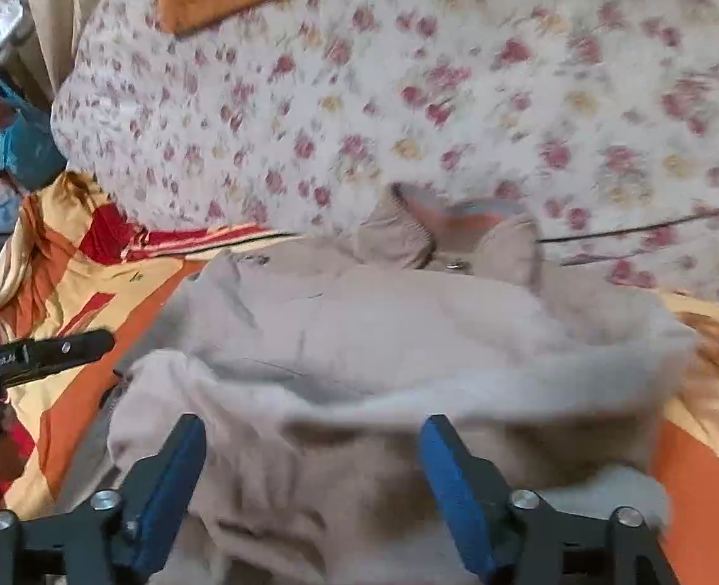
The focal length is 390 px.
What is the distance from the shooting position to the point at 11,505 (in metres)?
0.241

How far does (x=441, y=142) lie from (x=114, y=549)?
14.28 inches

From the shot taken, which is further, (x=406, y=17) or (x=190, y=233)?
(x=190, y=233)

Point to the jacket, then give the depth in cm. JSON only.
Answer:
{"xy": [399, 342], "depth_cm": 28.9}

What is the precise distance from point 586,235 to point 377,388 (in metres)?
0.225

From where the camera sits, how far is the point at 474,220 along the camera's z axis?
12.84 inches

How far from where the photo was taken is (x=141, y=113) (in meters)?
0.550

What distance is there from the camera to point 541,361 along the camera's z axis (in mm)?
205

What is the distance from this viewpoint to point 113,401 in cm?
28.6

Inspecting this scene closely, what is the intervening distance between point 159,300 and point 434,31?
436 millimetres

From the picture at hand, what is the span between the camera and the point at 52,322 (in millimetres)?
479

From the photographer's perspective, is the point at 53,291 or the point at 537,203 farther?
the point at 53,291

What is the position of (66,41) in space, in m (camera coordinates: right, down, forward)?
(-0.684, -0.653, 0.605)

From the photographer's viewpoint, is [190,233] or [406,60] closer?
[406,60]

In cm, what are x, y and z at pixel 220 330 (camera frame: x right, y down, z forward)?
(-12.4, 3.4, 33.2)

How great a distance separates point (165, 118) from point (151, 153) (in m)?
0.063

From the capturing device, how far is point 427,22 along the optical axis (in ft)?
1.025

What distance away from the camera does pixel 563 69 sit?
0.274 metres
